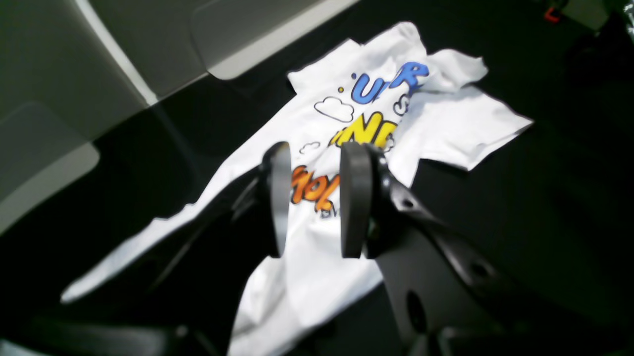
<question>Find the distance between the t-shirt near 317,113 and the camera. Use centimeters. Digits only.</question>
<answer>40.7</answer>
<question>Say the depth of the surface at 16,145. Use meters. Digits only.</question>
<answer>0.354</answer>
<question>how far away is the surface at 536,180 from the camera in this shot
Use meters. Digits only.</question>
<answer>0.343</answer>
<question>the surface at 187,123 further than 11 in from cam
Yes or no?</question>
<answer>yes</answer>
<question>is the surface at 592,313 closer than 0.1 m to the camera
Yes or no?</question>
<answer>no</answer>
